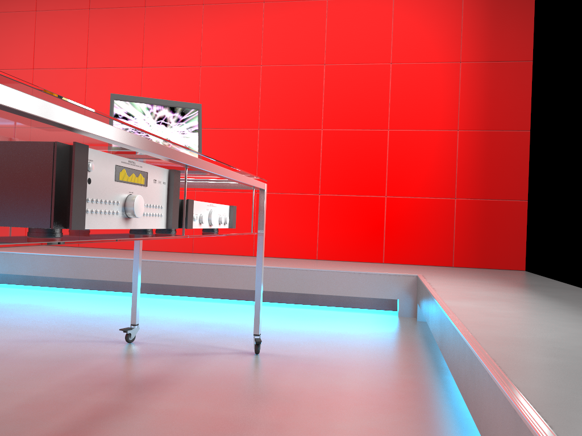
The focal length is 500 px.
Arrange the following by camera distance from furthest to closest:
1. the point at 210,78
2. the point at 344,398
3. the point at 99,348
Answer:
1. the point at 210,78
2. the point at 99,348
3. the point at 344,398

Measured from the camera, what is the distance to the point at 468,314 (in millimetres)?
1632

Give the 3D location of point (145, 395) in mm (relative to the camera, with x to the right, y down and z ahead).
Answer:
(-424, 520, 1470)

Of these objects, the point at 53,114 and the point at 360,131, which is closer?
the point at 53,114

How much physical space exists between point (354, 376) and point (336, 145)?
2.37m

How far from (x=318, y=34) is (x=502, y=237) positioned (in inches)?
80.3

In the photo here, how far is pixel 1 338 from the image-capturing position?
2.07 m

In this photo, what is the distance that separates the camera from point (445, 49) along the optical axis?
12.2 ft

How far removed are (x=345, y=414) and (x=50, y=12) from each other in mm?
4294

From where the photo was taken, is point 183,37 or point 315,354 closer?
point 315,354

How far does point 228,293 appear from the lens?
3.34 meters

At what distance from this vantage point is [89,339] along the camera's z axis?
2.12 metres

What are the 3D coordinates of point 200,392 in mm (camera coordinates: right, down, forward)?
(-272, 527, 1524)

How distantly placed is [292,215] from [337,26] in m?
1.48

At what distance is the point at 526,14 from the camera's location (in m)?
3.61

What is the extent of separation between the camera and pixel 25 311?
2659mm

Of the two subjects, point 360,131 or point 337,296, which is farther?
point 360,131

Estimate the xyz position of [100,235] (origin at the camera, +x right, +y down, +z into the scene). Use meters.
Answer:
(-0.38, 0.04, 1.01)

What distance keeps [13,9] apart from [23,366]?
150 inches

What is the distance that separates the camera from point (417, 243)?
3716 millimetres

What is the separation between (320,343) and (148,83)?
112 inches

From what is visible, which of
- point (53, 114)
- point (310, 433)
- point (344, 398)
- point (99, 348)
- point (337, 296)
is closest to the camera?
point (53, 114)

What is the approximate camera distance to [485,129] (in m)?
3.65
